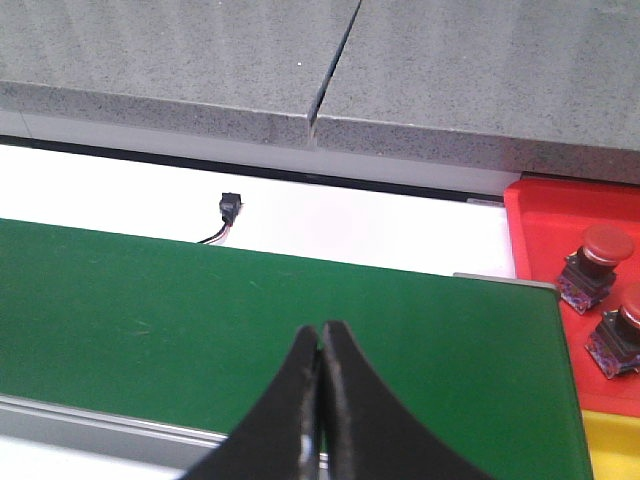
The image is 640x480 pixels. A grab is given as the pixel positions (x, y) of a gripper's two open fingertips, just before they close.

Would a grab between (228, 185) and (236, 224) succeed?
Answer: No

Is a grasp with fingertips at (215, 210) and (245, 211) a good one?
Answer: Yes

